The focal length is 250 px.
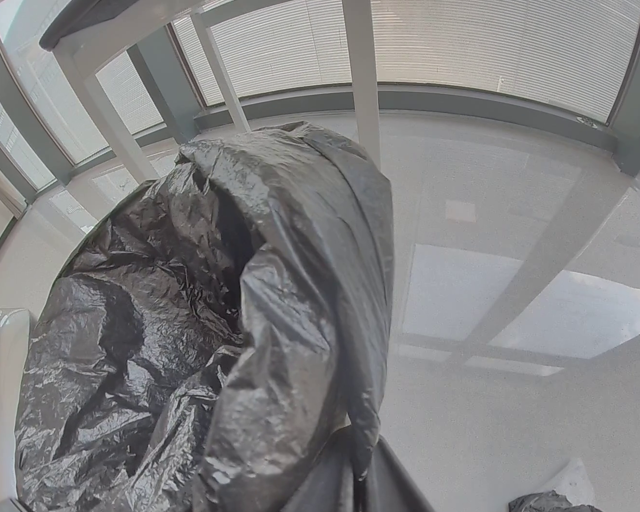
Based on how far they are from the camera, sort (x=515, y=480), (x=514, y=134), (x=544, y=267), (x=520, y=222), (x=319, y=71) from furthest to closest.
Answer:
(x=319, y=71) → (x=514, y=134) → (x=520, y=222) → (x=544, y=267) → (x=515, y=480)

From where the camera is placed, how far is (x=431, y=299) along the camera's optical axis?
307mm

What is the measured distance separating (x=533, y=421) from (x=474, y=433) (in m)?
0.08

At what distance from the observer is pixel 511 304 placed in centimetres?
27.0

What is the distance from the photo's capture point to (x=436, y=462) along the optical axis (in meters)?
0.19

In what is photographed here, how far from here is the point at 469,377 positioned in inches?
9.15

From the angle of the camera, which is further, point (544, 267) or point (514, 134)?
point (514, 134)

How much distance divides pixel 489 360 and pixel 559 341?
0.11 m

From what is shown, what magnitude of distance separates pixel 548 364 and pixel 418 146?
516 mm

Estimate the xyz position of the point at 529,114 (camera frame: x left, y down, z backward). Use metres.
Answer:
(-0.553, -0.425, -0.513)

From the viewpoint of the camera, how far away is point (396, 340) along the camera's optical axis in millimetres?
288

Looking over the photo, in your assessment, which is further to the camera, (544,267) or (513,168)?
(513,168)

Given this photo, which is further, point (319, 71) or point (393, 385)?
point (319, 71)

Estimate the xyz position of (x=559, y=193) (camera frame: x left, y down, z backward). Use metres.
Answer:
(-0.477, -0.153, -0.374)

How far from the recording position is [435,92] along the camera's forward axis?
601mm

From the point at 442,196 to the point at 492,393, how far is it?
1.120ft

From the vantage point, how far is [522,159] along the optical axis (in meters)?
0.46

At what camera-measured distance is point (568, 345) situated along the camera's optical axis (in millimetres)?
213

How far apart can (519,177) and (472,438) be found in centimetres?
50.1

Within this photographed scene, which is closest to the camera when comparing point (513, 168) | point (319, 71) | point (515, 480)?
point (515, 480)

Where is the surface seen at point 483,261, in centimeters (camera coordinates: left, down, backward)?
(-23.9, 0.1, -32.3)

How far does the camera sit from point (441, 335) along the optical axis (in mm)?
272

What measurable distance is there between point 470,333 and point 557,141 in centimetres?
67.0
